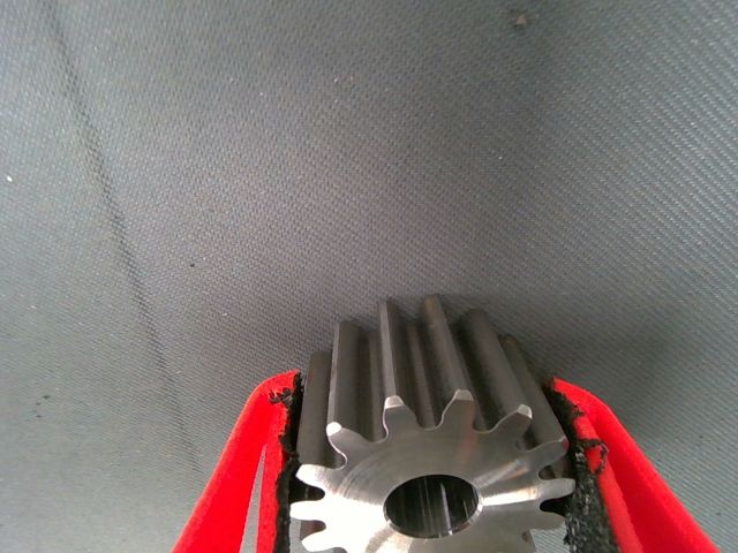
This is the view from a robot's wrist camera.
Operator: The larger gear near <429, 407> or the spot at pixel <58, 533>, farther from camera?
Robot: The spot at pixel <58, 533>
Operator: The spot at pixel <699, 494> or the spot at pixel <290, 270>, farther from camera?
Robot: The spot at pixel <699, 494>
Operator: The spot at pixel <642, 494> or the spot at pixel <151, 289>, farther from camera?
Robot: The spot at pixel <151, 289>
